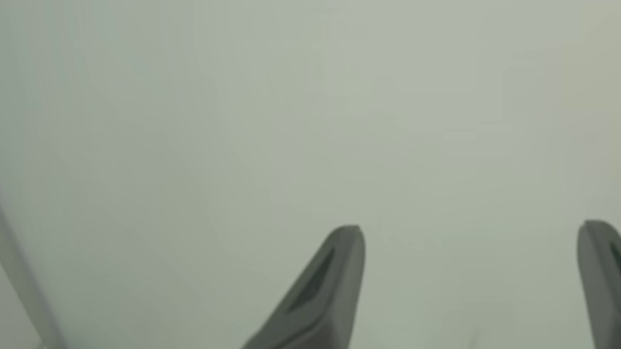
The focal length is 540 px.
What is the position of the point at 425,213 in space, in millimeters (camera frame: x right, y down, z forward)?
(129, 42, 596)

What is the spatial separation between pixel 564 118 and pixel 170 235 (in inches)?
19.79

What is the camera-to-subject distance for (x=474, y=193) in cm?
56.6

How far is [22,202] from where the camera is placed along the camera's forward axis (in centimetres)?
81.2

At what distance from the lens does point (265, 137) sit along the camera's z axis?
641 mm

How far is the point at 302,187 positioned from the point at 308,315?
0.561 m

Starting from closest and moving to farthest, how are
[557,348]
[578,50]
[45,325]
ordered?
1. [578,50]
2. [557,348]
3. [45,325]

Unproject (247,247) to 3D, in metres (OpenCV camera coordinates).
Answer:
(-0.073, 0.090, 0.705)

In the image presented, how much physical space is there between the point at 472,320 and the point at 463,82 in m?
0.288

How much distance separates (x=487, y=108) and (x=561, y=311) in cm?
25.5

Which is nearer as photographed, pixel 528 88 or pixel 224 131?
pixel 528 88

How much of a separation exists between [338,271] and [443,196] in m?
0.506

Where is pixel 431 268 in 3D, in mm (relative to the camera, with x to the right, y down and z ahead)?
(142, 109, 618)

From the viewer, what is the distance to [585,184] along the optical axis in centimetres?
51.2

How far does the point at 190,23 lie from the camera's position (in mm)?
627

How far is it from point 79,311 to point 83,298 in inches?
1.08

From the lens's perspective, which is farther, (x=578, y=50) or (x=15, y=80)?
(x=15, y=80)

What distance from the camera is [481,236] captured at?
0.578 metres

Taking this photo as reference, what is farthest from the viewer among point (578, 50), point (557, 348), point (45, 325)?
point (45, 325)

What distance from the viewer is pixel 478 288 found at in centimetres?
60.4

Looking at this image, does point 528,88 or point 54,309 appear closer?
point 528,88

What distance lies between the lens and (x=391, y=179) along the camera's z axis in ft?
1.965

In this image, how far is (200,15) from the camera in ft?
2.031
